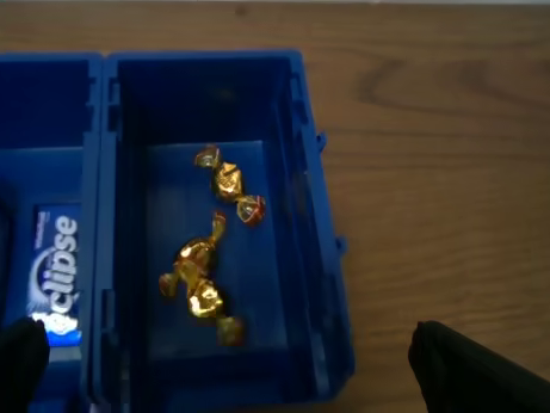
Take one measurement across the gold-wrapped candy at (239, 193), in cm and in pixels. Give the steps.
True size ≈ 6.0 cm
Edge pixels: (198, 153), (263, 217)
Apparent size = sqrt((263 - 198)^2 + (217 - 153)^2) = 91 px
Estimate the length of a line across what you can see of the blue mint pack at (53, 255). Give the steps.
True size ≈ 7.4 cm
Edge pixels: (53, 205), (54, 346)
Apparent size = sqrt((54 - 53)^2 + (346 - 205)^2) = 141 px
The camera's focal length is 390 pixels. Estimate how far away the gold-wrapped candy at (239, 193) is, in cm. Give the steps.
Distance = focal length * true size / apparent size = 390 * 6.0 / 91 = 25.7 cm
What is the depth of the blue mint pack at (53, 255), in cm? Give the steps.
Distance = focal length * true size / apparent size = 390 * 7.4 / 141 = 20.5 cm
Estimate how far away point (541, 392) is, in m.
0.064
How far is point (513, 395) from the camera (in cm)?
6.7
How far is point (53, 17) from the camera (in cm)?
30.1
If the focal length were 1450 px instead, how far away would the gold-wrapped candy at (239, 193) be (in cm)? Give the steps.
Distance = focal length * true size / apparent size = 1450 * 6.0 / 91 = 95.6 cm
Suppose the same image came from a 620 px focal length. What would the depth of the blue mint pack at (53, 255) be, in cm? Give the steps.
Distance = focal length * true size / apparent size = 620 * 7.4 / 141 = 32.5 cm
